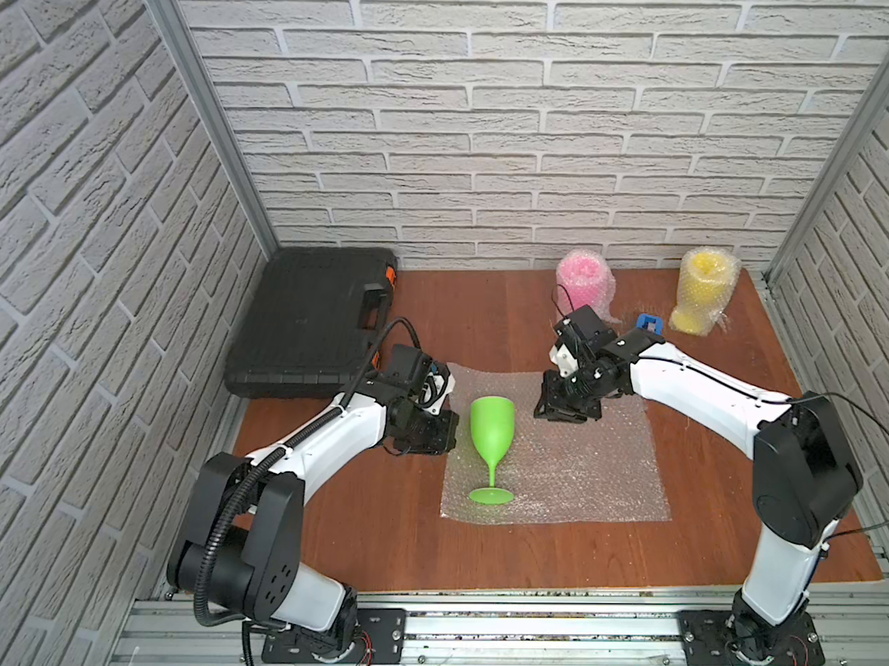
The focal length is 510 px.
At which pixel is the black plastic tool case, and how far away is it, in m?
(310, 326), 1.030 m
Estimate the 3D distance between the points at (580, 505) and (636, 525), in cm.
9.8
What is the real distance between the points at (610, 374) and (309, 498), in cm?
37.8
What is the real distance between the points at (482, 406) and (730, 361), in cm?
53.6
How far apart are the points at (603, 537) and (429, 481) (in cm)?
31.1
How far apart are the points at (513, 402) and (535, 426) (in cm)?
7.8
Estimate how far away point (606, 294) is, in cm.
101.3
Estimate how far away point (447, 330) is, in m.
1.120
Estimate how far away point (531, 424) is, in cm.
96.9
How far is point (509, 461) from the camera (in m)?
0.927
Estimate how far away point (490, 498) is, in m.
0.860
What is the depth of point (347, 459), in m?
0.575
